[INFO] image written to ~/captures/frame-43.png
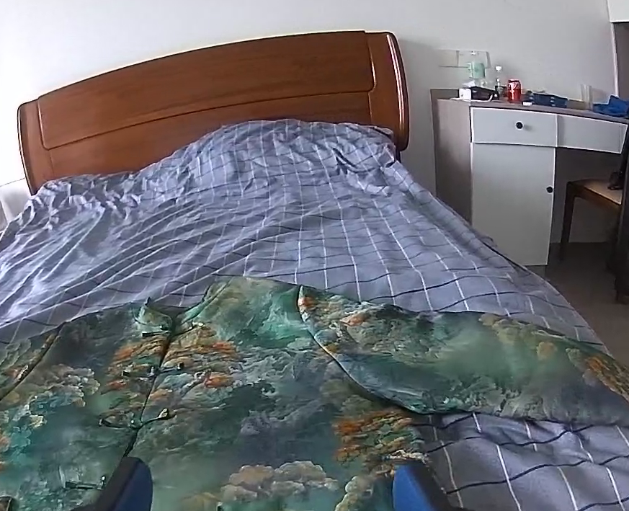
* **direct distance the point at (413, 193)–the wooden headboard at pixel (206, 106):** 3.5 feet
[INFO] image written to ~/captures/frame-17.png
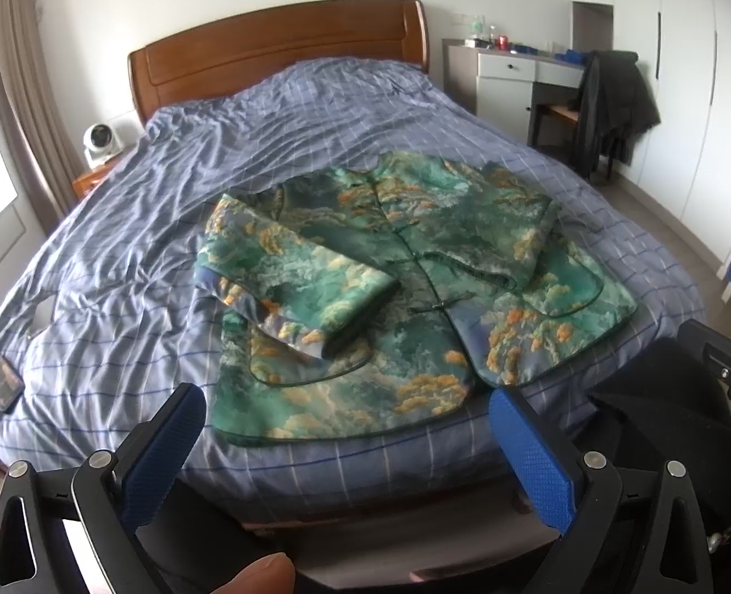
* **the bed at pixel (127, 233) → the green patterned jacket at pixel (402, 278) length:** 2.1 feet
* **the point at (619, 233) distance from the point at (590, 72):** 5.2 feet
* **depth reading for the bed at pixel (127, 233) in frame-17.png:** 2.1 feet
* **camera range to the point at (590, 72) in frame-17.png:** 4.2 feet
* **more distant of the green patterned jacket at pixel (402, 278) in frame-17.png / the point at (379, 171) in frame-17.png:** The point at (379, 171) in frame-17.png
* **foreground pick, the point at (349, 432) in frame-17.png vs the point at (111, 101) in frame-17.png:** The point at (349, 432) in frame-17.png
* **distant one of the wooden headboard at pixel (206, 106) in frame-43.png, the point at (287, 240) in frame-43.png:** The wooden headboard at pixel (206, 106) in frame-43.png
